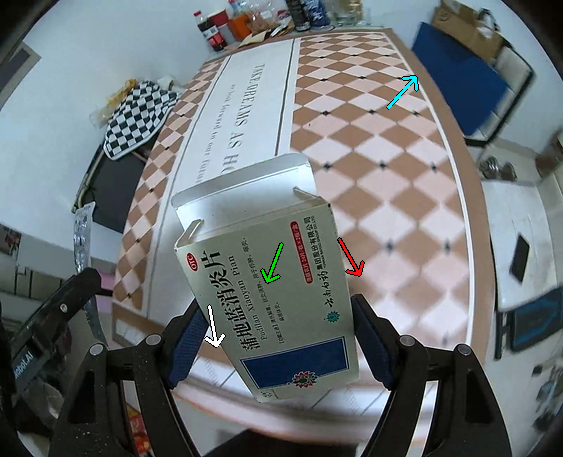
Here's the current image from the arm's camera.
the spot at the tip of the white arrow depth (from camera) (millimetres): 261
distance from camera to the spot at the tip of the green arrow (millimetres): 90
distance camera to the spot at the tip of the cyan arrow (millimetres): 270
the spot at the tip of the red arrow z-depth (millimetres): 229
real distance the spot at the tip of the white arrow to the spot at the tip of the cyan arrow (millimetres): 578
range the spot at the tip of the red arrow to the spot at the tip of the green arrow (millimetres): 170
